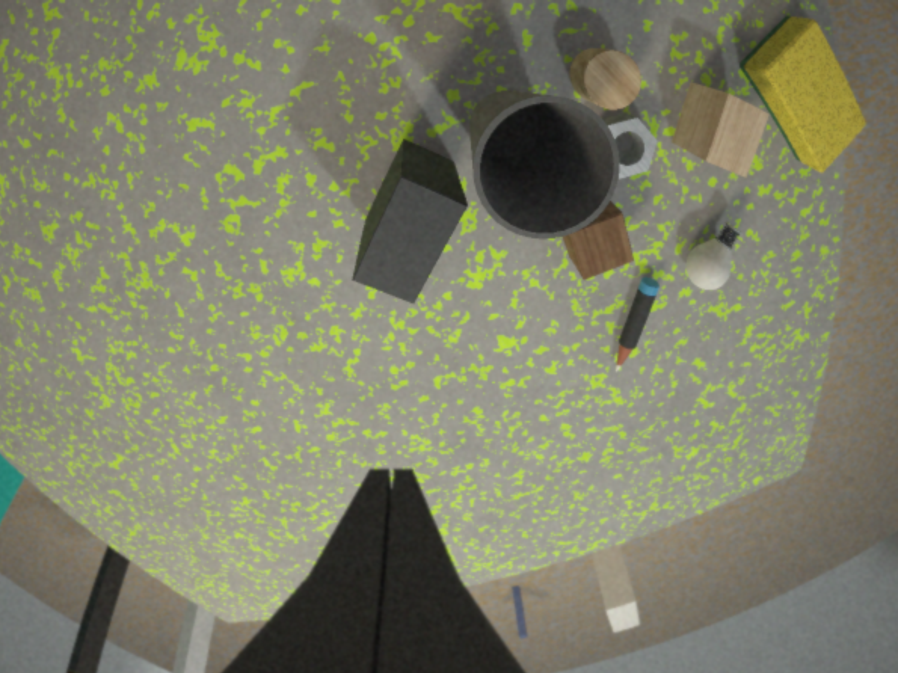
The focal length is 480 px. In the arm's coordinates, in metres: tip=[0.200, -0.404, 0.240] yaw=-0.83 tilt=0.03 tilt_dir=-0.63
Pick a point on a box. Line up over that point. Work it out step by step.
Box: pixel (409, 222)
Where the gripper would land: (400, 227)
Error right in the picture ~ 0.005 m
Error up in the picture ~ 0.002 m
Picture right, in the arm's axes = (cos(yaw), sin(yaw)) = (cos(-0.83), sin(-0.83)) = (0.675, -0.738)
Picture up, in the arm's axes = (-sin(yaw), cos(yaw)) = (0.738, 0.675)
Move = error right * picture right + error up * picture up = 0.005 * (0.675, -0.738) + 0.002 * (0.738, 0.675) = (0.005, -0.002) m
Target = tip + move = (0.200, -0.404) + (0.005, -0.002) = (0.205, -0.406) m
Length of the move = sqrt(0.005**2 + (-0.002)**2) = 0.005 m
Already lined up (within 0.02 m)? 0.005 < 0.02, so yes
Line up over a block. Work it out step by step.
Block: pixel (720, 129)
Where the gripper would land: (400, 227)
Error right in the picture ~ 0.198 m
Error up in the picture ~ 0.058 m
Picture right, in the arm's axes = (cos(yaw), sin(yaw)) = (cos(-0.83), sin(-0.83)) = (0.675, -0.738)
Picture up, in the arm's axes = (-sin(yaw), cos(yaw)) = (0.738, 0.675)
Move = error right * picture right + error up * picture up = 0.198 * (0.675, -0.738) + 0.058 * (0.738, 0.675) = (0.176, -0.107) m
Target = tip + move = (0.200, -0.404) + (0.176, -0.107) = (0.376, -0.511) m
Length of the move = sqrt(0.176**2 + (-0.107)**2) = 0.206 m
Already lined up (within 0.02 m)? 0.206 >= 0.02, so no
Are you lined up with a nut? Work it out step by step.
Nut: pixel (639, 144)
Where the gripper would land: (400, 227)
Error right in the picture ~ 0.160 m
Error up in the picture ~ 0.033 m
Picture right, in the arm's axes = (cos(yaw), sin(yaw)) = (cos(-0.83), sin(-0.83)) = (0.675, -0.738)
Picture up, in the arm's axes = (-sin(yaw), cos(yaw)) = (0.738, 0.675)
Move = error right * picture right + error up * picture up = 0.160 * (0.675, -0.738) + 0.033 * (0.738, 0.675) = (0.132, -0.096) m
Target = tip + move = (0.200, -0.404) + (0.132, -0.096) = (0.332, -0.500) m
Length of the move = sqrt(0.132**2 + (-0.096)**2) = 0.163 m
Lined up (within 0.02 m)? 0.163 >= 0.02, so no
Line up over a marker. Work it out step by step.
Marker: pixel (637, 319)
Where the gripper would land: (400, 227)
Error right in the picture ~ 0.187 m
Error up in the picture ~ -0.108 m
Picture right, in the arm's axes = (cos(yaw), sin(yaw)) = (cos(-0.83), sin(-0.83)) = (0.675, -0.738)
Picture up, in the arm's axes = (-sin(yaw), cos(yaw)) = (0.738, 0.675)
Move = error right * picture right + error up * picture up = 0.187 * (0.675, -0.738) + (-0.108) * (0.738, 0.675) = (0.047, -0.211) m
Target = tip + move = (0.200, -0.404) + (0.047, -0.211) = (0.247, -0.615) m
Length of the move = sqrt(0.047**2 + (-0.211)**2) = 0.216 m
Already lined up (within 0.02 m)? 0.216 >= 0.02, so no
